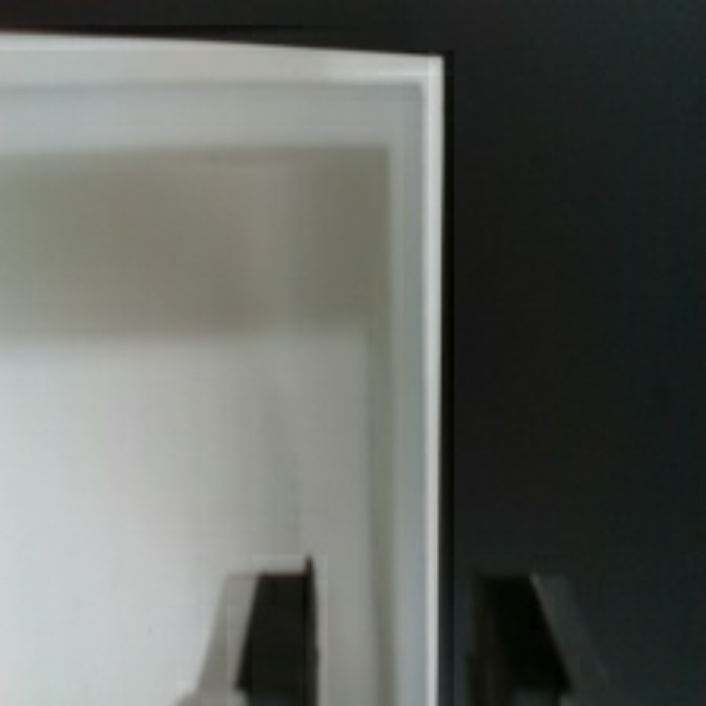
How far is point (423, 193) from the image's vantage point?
17.9 cm

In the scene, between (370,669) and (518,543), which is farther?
(518,543)

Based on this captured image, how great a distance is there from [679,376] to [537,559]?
0.069m

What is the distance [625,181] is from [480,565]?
99 millimetres

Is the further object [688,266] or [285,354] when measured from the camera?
[688,266]

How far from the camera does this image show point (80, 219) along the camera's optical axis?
0.167 metres

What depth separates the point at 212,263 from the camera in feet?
0.566

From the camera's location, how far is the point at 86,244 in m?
0.168

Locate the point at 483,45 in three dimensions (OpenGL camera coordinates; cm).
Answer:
(4.5, 6.1, -18.0)

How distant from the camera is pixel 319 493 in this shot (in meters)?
0.148

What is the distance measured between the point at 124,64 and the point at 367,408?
0.339 feet

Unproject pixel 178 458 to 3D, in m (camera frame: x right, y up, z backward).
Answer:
(-0.063, -0.022, -0.175)

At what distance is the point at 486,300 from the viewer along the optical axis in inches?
7.31

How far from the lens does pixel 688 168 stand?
19.2cm

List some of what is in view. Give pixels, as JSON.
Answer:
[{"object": "housing", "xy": [417, 348]}]

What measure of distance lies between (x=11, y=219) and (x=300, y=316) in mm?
97

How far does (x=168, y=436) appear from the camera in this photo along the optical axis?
0.174 meters
